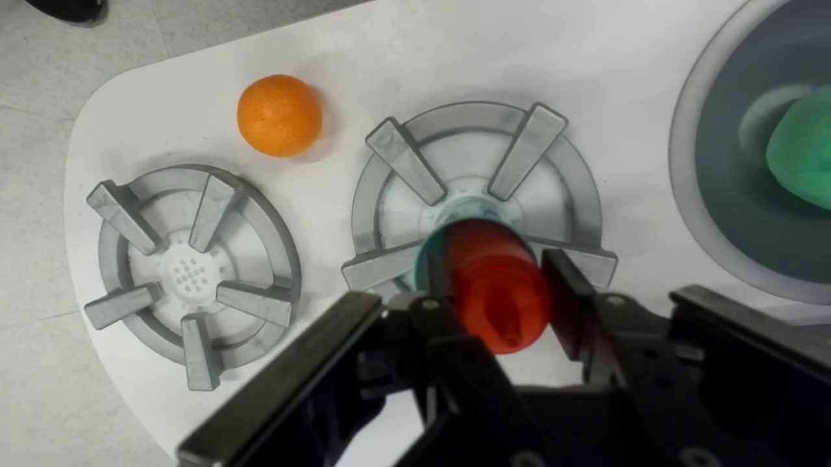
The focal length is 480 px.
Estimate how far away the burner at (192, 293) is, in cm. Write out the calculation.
True size ≈ 13.7 cm
Edge pixels: (191, 388), (195, 165)
Size in pixels = √((195 − 191)² + (388 − 165)²) = 223 px
Distance from the camera = focal length × true size ÷ size in pixels = 480 × 13.7 ÷ 223 = 29.5 cm
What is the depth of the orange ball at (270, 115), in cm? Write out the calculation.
True size ≈ 4.1 cm
Edge pixels: (237, 115), (322, 115)
Size in pixels = 322 − 237 = 85 px
Distance from the camera = focal length × true size ÷ size in pixels = 480 × 4.1 ÷ 85 = 23.2 cm
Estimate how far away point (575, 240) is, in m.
0.242
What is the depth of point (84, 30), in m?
0.764
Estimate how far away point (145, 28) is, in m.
0.744
